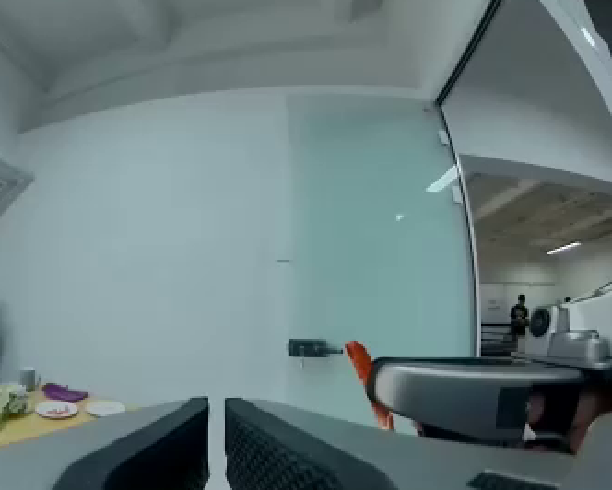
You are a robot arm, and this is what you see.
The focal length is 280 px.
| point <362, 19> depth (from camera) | 2019 mm |
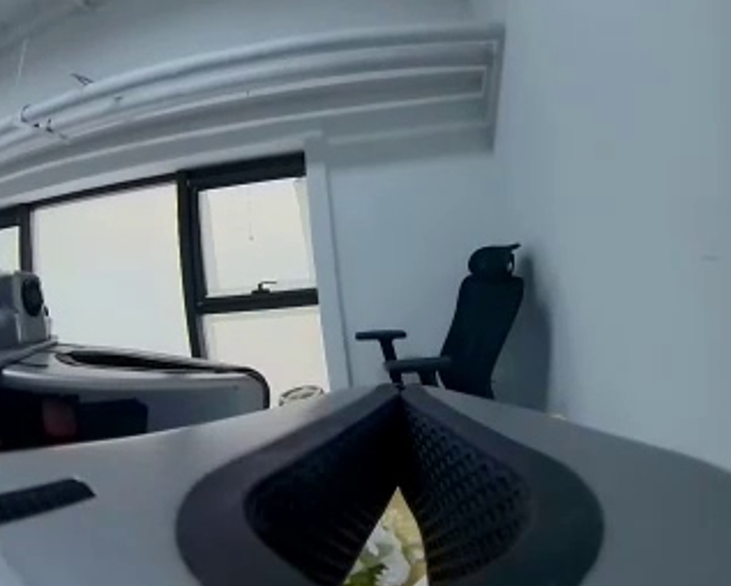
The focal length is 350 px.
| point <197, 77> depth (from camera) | 1415 mm |
